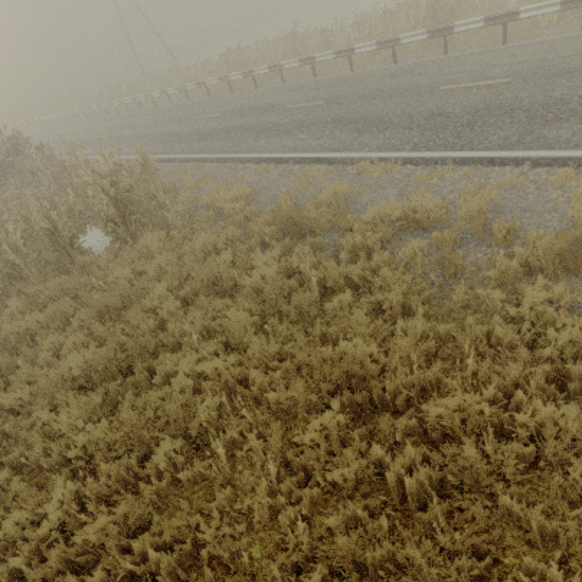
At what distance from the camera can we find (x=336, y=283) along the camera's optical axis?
23.7 ft

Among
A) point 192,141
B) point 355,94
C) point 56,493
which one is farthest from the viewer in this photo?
point 192,141

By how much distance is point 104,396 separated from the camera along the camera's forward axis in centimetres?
676

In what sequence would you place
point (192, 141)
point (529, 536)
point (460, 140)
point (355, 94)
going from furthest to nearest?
point (192, 141) → point (355, 94) → point (460, 140) → point (529, 536)

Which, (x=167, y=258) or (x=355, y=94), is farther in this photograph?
(x=355, y=94)

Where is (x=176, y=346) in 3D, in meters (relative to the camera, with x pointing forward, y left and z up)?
(7.14, 1.84, -0.90)

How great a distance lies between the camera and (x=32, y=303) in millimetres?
9438

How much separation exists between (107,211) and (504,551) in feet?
32.5

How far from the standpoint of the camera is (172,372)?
21.2 ft

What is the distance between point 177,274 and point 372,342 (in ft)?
14.9

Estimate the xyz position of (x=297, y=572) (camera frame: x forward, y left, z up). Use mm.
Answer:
(3876, -52, -2484)

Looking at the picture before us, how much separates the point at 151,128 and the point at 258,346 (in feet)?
64.5

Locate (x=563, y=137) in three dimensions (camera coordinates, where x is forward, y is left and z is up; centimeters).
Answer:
(855, -460, 256)

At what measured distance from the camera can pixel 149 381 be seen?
22.0 feet

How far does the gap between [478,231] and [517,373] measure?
3023mm

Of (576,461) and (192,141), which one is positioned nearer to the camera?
(576,461)

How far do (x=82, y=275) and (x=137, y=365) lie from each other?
13.7ft

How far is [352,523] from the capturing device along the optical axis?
409cm

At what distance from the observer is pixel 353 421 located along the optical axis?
498 cm

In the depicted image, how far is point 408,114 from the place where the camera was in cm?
1200

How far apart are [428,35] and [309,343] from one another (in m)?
14.3

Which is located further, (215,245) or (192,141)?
(192,141)

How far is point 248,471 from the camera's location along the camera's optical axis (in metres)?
4.66
